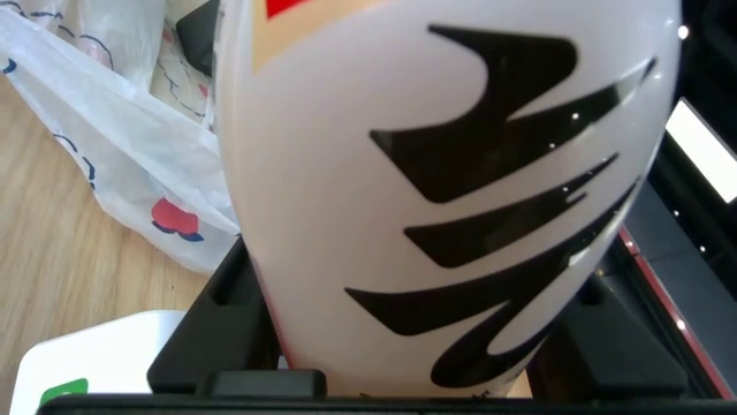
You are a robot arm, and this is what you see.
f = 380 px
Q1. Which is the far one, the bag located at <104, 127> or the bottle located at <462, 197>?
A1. bag

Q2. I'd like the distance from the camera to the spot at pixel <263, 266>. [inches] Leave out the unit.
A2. 3

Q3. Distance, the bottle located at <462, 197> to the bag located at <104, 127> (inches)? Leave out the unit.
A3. 7

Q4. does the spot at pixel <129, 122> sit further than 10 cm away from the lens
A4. yes

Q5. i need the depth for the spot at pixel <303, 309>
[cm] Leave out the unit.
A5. 7

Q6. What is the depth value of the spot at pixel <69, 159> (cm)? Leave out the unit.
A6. 18

